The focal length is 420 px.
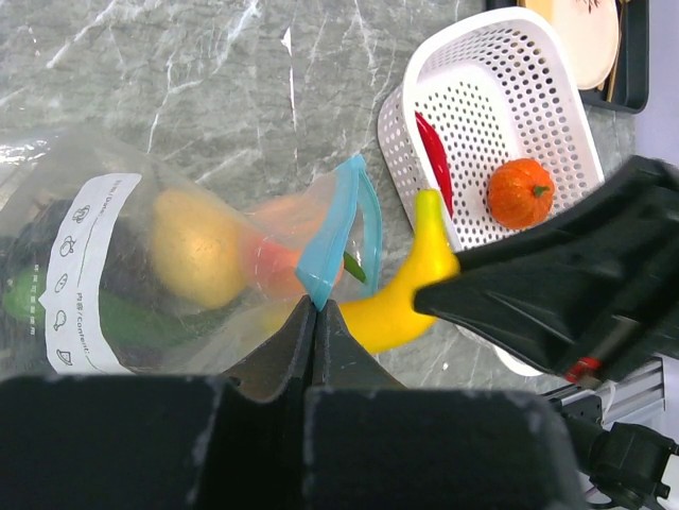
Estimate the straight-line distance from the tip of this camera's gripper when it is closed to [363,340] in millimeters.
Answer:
94

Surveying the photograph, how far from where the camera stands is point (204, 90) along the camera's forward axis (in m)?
0.354

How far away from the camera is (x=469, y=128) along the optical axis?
0.490 meters

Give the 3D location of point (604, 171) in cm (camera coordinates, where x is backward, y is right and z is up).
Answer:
(-62.8, 40.7, 13.2)

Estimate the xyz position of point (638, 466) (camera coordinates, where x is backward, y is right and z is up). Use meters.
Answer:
(-0.445, 0.325, -0.226)

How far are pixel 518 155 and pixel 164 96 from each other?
16.41 inches

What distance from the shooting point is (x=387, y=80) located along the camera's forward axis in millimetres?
441

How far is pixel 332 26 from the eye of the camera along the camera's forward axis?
1.347ft

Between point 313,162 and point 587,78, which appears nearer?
point 313,162

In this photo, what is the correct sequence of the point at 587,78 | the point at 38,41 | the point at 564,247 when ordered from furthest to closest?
the point at 587,78, the point at 38,41, the point at 564,247

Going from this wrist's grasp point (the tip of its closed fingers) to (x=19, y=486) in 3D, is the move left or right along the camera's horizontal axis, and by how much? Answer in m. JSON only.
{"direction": "left", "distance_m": 0.016}

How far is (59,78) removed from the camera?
1.004 feet

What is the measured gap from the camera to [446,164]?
44.5cm

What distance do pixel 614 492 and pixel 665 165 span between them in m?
0.438

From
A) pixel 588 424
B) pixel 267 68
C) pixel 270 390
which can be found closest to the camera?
pixel 270 390

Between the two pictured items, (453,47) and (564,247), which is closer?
(564,247)

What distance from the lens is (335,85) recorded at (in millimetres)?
413

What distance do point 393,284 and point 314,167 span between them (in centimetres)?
20.7

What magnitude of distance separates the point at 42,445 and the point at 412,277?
20.2cm

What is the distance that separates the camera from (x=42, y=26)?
0.301m

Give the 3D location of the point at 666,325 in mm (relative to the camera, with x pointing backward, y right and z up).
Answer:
(-165, 132, -27)

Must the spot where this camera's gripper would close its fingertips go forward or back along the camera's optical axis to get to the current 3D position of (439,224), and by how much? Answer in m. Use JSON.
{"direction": "forward", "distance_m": 0.074}

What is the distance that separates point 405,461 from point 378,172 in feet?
1.382

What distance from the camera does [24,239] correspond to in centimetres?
27.6

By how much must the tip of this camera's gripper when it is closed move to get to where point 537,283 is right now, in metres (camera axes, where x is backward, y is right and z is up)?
(-0.040, 0.097, 0.006)

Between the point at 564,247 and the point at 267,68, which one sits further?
the point at 267,68

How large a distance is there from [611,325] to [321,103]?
1.052 feet
